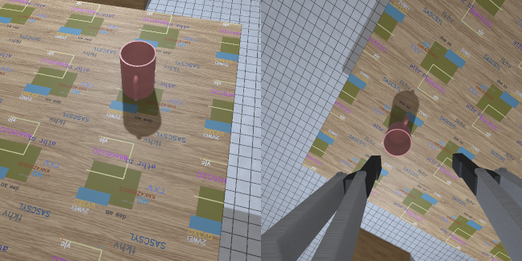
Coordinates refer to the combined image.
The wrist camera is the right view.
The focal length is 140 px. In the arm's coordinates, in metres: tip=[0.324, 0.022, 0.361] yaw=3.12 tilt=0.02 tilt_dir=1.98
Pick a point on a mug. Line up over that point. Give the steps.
Mug: at (398, 138)
Spot straight below the gripper: (408, 115)
Gap right in the image: about -0.035 m
Gap up in the image: about -0.077 m
Image right, in the arm's axes = (cos(yaw), sin(yaw)) = (cos(3.12), sin(3.12)) = (-1.000, 0.022)
Image up, in the arm's axes = (-sin(yaw), cos(yaw)) = (-0.022, -1.000)
Move = gap right * image right + gap up * image up = -0.035 * (-1.000, 0.022) + (-0.077) * (-0.022, -1.000) = (0.037, 0.076) m
New position = tip + move = (0.324, 0.022) + (0.037, 0.076) = (0.361, 0.098) m
Distance to move = sqrt(0.037^2 + 0.076^2) = 0.085 m
Lined up already (within 0.02 m)? 0.085 >= 0.02, so no
